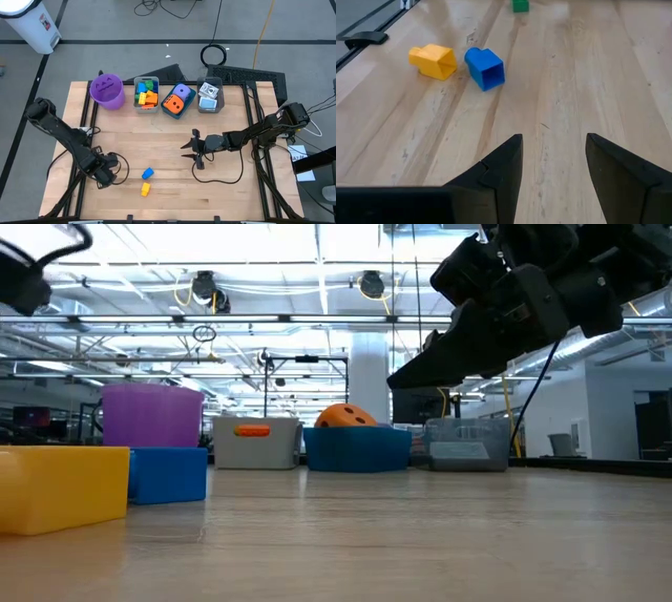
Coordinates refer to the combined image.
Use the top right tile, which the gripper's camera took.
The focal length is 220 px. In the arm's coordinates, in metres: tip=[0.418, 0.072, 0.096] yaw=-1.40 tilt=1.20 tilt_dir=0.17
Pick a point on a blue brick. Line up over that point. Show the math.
Blue brick: pixel (484, 67)
Going straight down, the gripper lands at: (548, 214)
Error right in the picture ≈ -0.066 m
Error up in the picture ≈ 0.145 m
Picture right, in the arm's axes = (cos(yaw), sin(yaw)) = (cos(-1.40), sin(-1.40)) = (0.170, -0.985)
Picture up, in the arm's axes = (-sin(yaw), cos(yaw)) = (0.985, 0.170)
Move = error right · picture right + error up · picture up = -0.066 · (0.170, -0.985) + 0.145 · (0.985, 0.170) = (0.132, 0.090) m
New position = tip + move = (0.418, 0.072) + (0.132, 0.090) = (0.550, 0.162) m
Length of the move = √(0.132² + 0.090²) = 0.160 m
Lined up before moving (within 0.02 m)? 0.160 ≥ 0.02, so no
